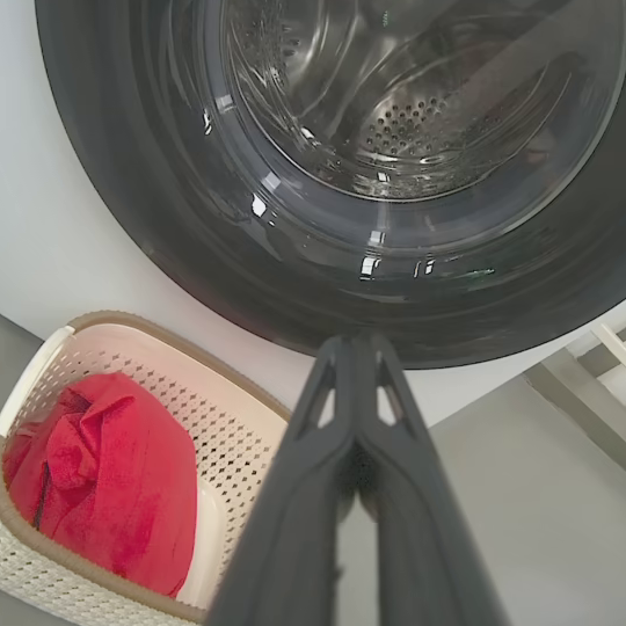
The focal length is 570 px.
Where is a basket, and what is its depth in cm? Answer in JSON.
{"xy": [233, 419], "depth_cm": 62.4}
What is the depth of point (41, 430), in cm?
47.9
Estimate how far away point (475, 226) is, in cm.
51.5
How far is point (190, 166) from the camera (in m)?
0.454
